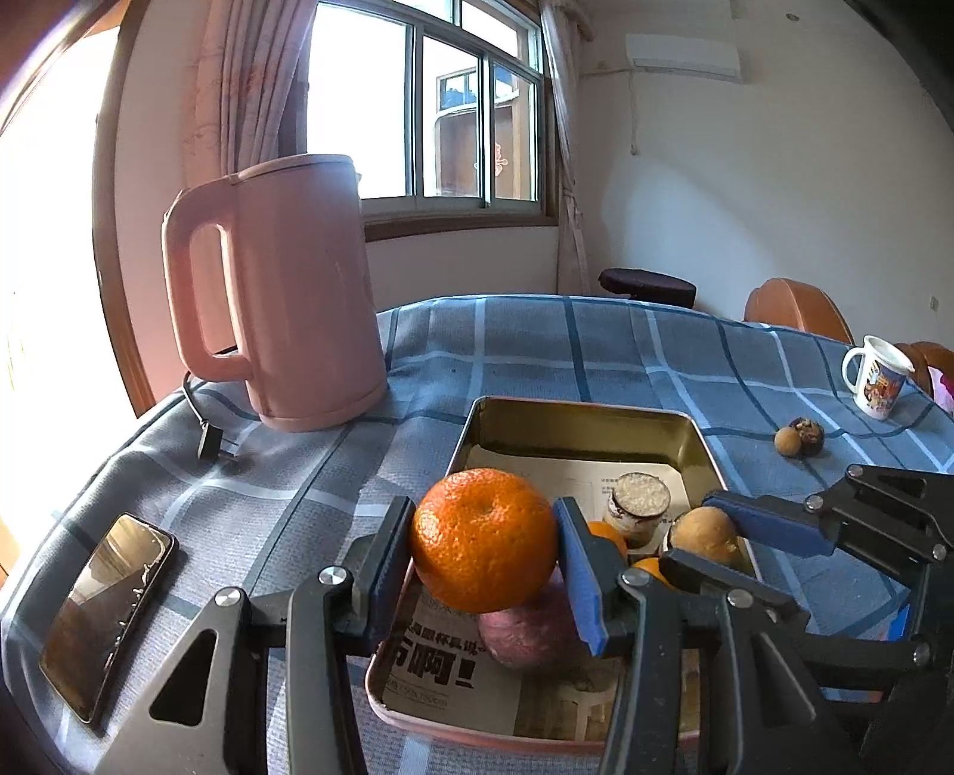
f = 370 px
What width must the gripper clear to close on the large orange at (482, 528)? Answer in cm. 4.3 centimetres
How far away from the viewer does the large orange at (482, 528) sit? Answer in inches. 3.8 inches
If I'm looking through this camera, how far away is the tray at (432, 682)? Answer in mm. 118 millimetres
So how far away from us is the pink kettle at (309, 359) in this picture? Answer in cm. 27.4 centimetres
